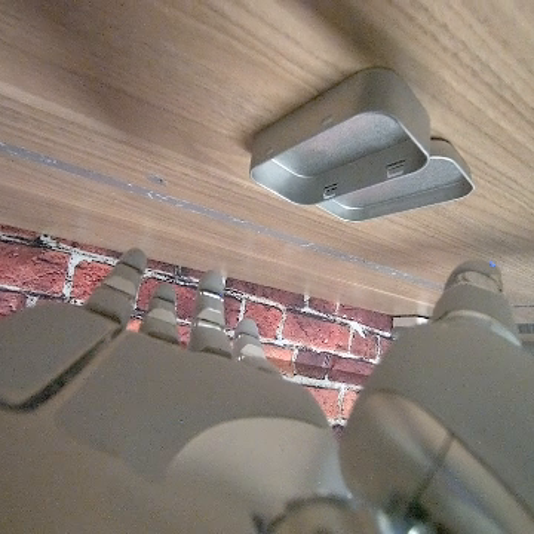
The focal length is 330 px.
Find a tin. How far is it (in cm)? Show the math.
Position in the image: (364, 149)
Endpoints: (263, 183), (420, 105)
Apparent size = √((420 − 263)² + (183 − 105)²) = 175 px
True size ≈ 9.8 cm
Distance = focal length × true size ÷ apparent size = 330 × 9.8 ÷ 175 = 18.5 cm
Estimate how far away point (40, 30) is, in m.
0.146
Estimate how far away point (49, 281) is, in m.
0.478
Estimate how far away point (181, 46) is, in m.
0.146
